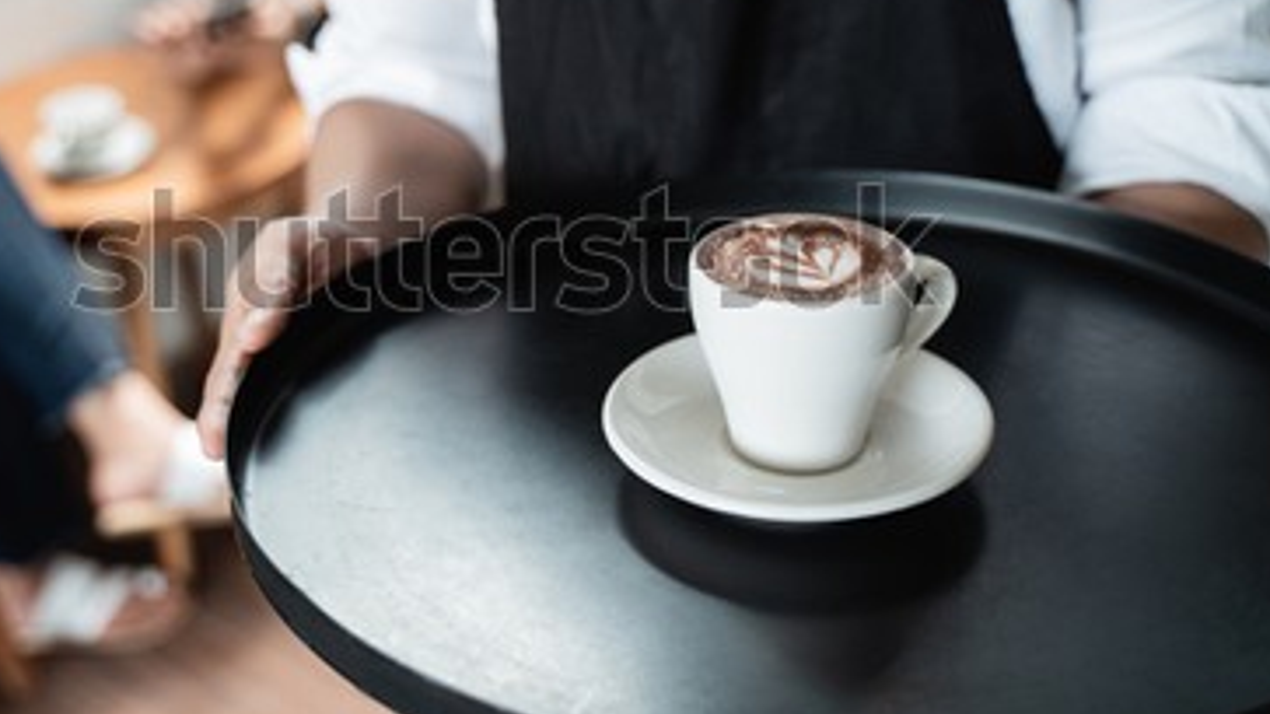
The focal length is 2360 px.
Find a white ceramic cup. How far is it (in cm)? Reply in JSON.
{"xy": [813, 351], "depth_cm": 89.0}
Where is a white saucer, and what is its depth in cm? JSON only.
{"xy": [739, 488], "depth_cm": 90.0}
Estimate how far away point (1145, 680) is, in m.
0.85
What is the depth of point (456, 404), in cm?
95.4
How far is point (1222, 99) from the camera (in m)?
1.03
